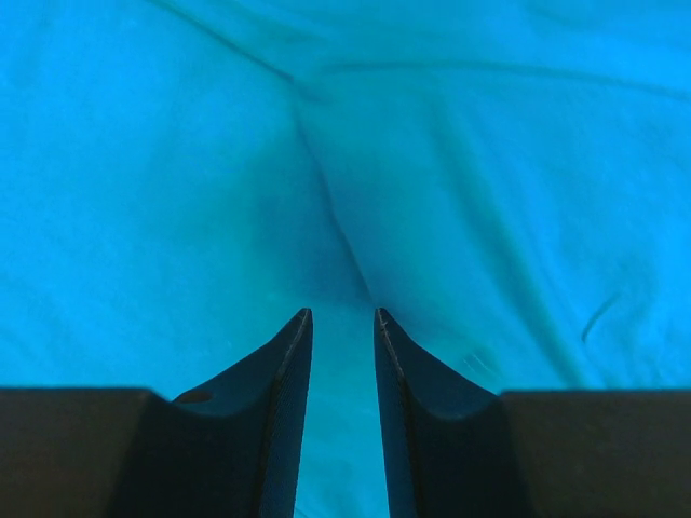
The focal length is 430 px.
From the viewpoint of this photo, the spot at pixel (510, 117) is 5.1 inches away.
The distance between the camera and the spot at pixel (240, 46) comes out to 5.0 inches.
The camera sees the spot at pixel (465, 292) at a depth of 6.4 inches.
